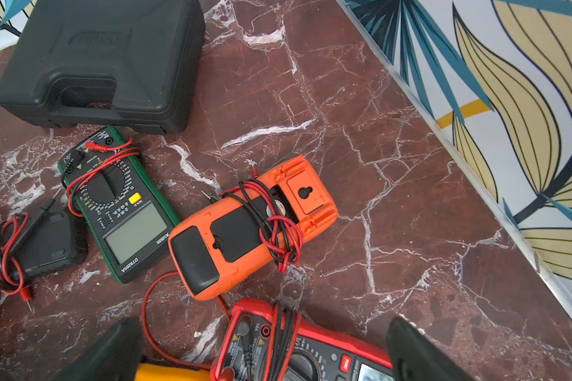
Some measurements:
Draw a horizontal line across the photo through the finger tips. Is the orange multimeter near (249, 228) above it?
yes

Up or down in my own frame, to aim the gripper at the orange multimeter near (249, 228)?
down

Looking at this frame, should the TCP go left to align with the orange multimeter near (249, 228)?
yes

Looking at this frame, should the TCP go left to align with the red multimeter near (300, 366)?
no

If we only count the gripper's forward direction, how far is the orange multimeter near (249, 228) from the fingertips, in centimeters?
14.8 cm

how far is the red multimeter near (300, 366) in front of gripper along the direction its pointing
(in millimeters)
69 mm

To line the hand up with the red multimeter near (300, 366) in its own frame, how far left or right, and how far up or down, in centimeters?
3.4 cm to the right and 14.0 cm down

